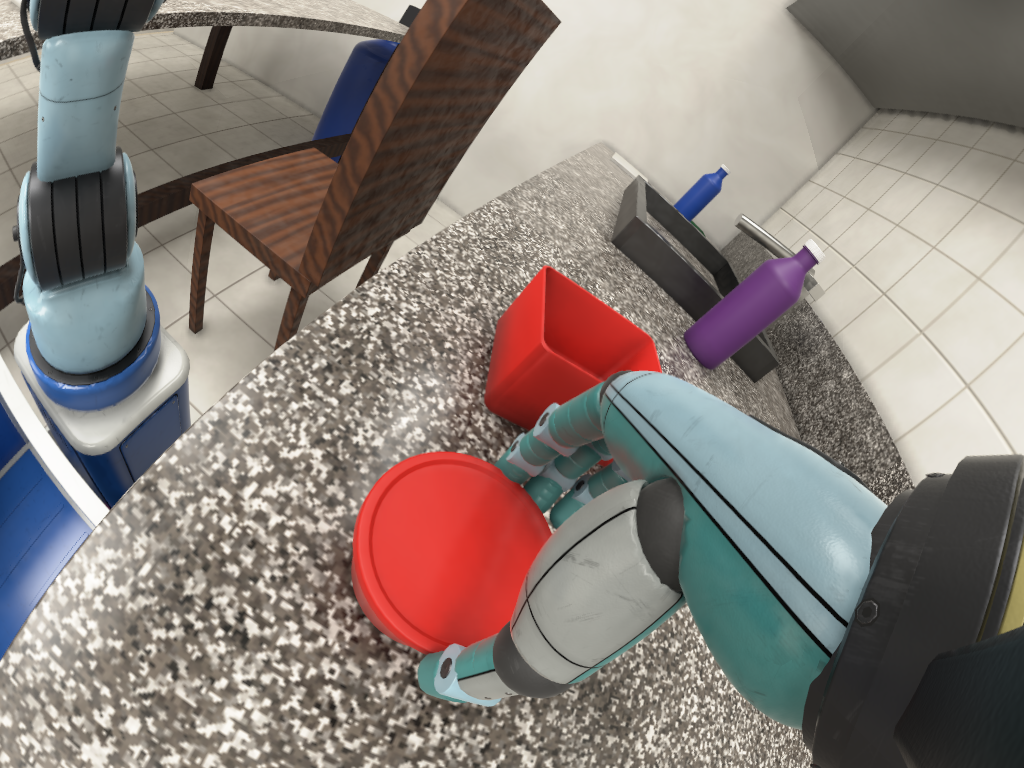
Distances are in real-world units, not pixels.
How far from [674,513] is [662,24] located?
248.8cm

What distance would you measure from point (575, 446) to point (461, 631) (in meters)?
0.096

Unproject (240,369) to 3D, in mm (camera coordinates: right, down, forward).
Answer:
(-837, -45, 1119)

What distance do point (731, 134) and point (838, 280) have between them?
1126 millimetres

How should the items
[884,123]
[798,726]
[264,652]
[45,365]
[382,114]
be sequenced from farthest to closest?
[884,123], [382,114], [45,365], [264,652], [798,726]

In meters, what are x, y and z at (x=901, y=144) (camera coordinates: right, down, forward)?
(1.726, -1.062, 1.080)

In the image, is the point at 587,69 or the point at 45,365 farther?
the point at 587,69

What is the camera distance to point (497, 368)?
0.337 meters

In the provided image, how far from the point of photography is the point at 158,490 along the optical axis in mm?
158

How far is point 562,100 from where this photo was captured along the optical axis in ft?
6.355

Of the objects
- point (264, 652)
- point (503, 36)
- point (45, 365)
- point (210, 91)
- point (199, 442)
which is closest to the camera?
point (264, 652)

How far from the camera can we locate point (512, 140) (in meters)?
2.147

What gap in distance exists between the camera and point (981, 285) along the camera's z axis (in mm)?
575

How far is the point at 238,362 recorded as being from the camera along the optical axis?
3.696 ft

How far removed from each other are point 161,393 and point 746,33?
104.42 inches

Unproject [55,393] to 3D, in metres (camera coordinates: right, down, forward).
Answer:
(-0.518, 0.011, 0.277)

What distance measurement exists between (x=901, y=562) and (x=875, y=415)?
3.465 ft

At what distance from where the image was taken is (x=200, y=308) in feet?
3.343

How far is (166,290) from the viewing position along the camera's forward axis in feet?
3.507

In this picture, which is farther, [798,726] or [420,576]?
[420,576]

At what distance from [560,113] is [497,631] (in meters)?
2.434

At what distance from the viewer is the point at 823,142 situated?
159.2 centimetres

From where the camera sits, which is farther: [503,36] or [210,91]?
[210,91]
